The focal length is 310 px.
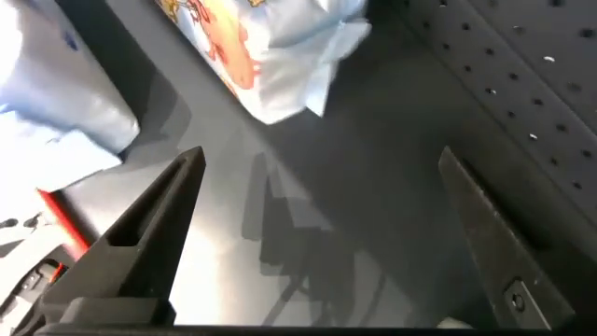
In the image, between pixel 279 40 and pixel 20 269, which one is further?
pixel 20 269

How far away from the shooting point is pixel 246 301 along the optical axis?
20.0cm

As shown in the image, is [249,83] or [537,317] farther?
[249,83]

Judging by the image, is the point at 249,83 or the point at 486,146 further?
the point at 486,146

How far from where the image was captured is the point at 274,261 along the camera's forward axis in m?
0.20

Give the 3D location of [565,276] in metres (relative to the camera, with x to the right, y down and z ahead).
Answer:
(0.061, 0.025, 0.068)

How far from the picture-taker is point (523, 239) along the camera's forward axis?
7.9 centimetres

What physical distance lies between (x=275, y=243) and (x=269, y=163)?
5.6 cm

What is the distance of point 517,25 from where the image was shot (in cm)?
17.7

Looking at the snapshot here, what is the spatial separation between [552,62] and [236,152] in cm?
20.4

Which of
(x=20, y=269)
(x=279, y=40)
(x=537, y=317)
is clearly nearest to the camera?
(x=537, y=317)

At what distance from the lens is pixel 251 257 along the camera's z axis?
0.21m

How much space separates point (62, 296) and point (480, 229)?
0.365ft

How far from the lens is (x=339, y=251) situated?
21.0cm

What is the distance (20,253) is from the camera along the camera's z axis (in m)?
0.19

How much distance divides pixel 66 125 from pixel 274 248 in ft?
0.46

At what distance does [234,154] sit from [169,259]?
5.28 inches

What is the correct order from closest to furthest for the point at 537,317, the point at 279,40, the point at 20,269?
the point at 537,317, the point at 279,40, the point at 20,269

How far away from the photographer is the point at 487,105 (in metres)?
0.23

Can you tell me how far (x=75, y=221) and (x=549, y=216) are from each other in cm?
34.1

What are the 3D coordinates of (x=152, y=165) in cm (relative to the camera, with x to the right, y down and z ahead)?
(-10.1, -0.1, 21.2)

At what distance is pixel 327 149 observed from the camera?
0.23m

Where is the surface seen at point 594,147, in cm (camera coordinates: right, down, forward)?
(18.6, -1.3, 19.0)
